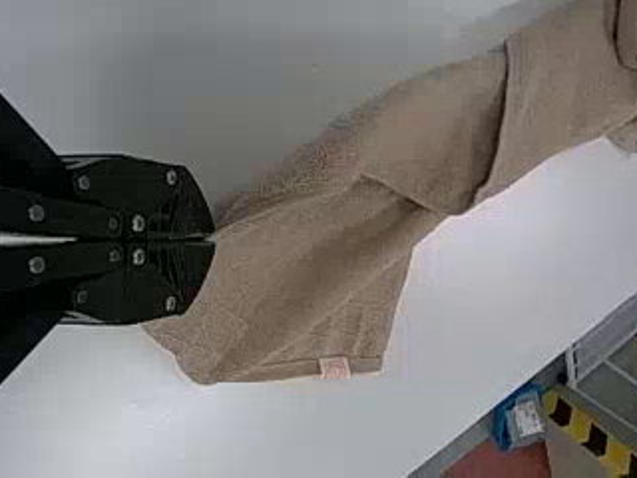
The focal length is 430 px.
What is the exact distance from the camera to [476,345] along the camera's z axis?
1.516 feet

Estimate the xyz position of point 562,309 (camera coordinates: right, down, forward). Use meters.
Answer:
(0.300, 0.087, 0.505)

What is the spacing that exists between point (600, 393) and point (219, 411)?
2.246 metres

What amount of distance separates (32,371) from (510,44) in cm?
41.3

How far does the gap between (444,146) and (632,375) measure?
2311 millimetres

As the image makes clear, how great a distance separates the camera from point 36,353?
0.294 metres

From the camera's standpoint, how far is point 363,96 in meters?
0.313

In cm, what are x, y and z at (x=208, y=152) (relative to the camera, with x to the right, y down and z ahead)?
(-7.1, -5.6, 28.8)

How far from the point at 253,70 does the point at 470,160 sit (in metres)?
0.181

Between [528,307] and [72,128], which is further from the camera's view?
[528,307]

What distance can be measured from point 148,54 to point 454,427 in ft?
1.588

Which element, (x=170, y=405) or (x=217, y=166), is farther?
(x=170, y=405)

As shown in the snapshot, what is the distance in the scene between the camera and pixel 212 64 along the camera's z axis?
0.270m

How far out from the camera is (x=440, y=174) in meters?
0.340

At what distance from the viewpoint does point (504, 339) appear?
47.9 cm

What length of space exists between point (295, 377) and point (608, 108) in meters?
0.362

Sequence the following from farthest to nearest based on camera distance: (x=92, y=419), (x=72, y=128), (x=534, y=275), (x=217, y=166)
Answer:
(x=534, y=275), (x=92, y=419), (x=217, y=166), (x=72, y=128)

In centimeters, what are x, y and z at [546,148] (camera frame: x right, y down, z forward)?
(19.6, -7.8, 35.3)

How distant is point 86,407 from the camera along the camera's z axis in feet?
1.047

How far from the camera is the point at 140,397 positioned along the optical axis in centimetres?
33.2

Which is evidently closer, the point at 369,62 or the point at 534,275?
the point at 369,62

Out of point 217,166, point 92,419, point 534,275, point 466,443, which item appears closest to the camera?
point 217,166

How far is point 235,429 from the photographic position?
14.80 inches
